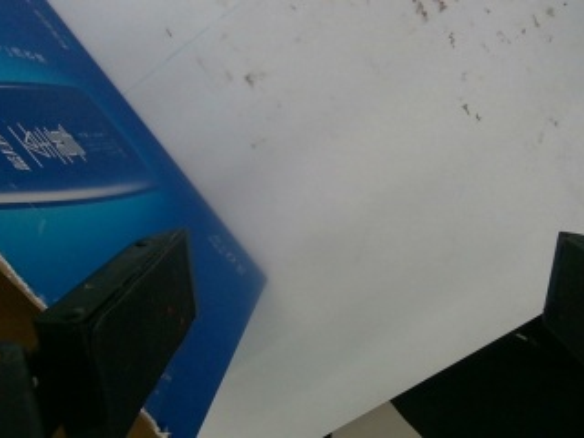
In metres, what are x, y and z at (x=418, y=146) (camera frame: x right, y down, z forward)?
(0.086, -0.049, 0.262)

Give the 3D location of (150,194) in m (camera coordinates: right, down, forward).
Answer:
(-0.077, -0.013, 0.225)

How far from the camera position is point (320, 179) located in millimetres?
274

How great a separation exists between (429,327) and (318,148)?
0.158 m

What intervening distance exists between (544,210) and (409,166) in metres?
0.103

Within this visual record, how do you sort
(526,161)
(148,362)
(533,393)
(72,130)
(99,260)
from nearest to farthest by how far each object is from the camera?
(148,362) → (99,260) → (72,130) → (526,161) → (533,393)

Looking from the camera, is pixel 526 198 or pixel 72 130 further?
pixel 526 198

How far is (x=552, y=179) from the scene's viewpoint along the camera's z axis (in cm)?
26.0

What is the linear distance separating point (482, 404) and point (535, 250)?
23.3 cm

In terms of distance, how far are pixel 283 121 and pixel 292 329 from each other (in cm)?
15.4

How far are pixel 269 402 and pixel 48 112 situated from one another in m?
0.252

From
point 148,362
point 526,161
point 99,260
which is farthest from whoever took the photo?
point 526,161

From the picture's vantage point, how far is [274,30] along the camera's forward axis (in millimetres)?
254

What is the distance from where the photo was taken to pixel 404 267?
0.930ft

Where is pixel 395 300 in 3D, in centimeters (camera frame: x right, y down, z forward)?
(7.7, 6.1, 29.0)

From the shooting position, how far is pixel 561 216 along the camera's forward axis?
26.5 cm

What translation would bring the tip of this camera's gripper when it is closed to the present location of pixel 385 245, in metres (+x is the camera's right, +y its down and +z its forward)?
(0.048, 0.011, 0.169)

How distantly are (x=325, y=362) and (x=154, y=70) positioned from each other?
0.796 feet

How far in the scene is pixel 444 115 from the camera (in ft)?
0.839

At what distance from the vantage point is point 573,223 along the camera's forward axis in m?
0.265

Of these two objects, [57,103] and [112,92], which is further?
[112,92]

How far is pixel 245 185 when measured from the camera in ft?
0.918

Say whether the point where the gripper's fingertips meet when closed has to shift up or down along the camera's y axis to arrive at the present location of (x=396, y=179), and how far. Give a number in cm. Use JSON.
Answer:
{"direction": "up", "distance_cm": 3.5}

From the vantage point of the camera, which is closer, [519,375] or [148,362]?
[148,362]

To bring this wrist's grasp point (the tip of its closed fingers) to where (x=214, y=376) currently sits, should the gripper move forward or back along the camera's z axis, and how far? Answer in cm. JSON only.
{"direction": "forward", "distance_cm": 6.6}

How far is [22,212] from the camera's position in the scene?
0.467 feet

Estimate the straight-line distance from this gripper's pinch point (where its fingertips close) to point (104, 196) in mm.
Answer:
130
